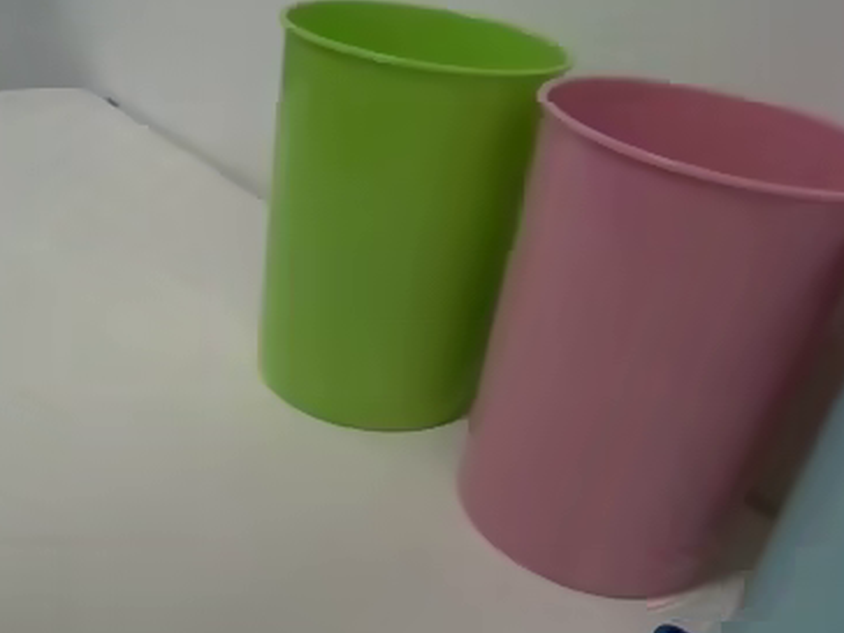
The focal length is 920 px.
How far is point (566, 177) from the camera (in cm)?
38.9
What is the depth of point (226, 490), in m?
0.50
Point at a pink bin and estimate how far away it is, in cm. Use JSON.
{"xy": [661, 328], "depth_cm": 38.3}
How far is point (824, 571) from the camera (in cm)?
35.6
